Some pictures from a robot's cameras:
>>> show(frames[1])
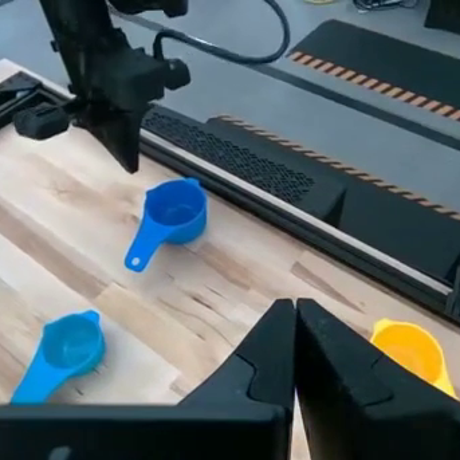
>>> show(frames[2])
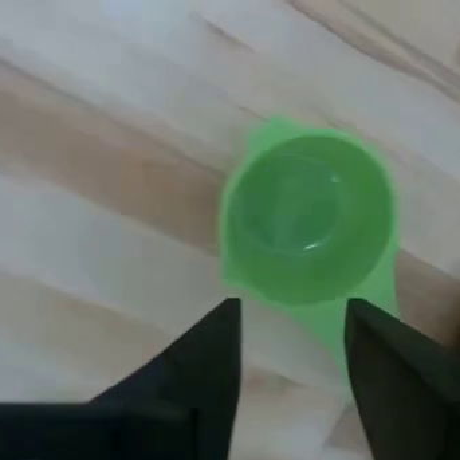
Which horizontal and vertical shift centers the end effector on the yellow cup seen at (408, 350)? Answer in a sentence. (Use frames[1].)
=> Translate 0.150 meters to the right and 0.212 meters down.
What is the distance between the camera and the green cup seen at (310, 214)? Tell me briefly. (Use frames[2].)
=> About 0.209 meters.
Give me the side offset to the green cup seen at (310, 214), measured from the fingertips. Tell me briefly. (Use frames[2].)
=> Probably 0.015 meters to the right.
